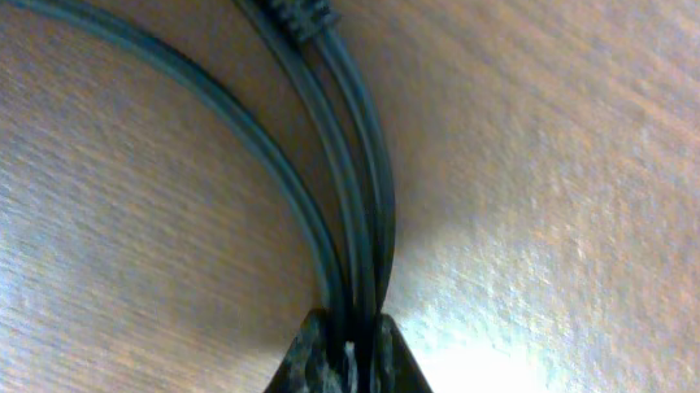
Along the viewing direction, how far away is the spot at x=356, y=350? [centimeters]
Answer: Approximately 7.5 cm.
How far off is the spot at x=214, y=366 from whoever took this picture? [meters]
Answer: Approximately 0.102 m.
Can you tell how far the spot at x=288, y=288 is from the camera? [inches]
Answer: Approximately 4.0 in.
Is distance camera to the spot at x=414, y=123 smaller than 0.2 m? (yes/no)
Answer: Yes.
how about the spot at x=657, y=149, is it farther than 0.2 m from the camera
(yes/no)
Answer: No.
